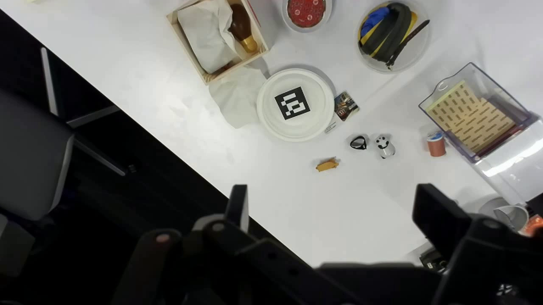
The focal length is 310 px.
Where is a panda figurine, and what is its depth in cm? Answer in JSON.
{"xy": [384, 147], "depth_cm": 64.7}
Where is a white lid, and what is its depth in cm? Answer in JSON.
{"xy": [316, 116], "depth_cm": 63.4}
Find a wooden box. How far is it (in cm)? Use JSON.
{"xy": [186, 47], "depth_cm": 53.7}
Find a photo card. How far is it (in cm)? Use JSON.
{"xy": [346, 105], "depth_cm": 62.2}
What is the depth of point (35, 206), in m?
1.117
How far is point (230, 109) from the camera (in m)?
0.638
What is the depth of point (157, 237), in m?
0.106
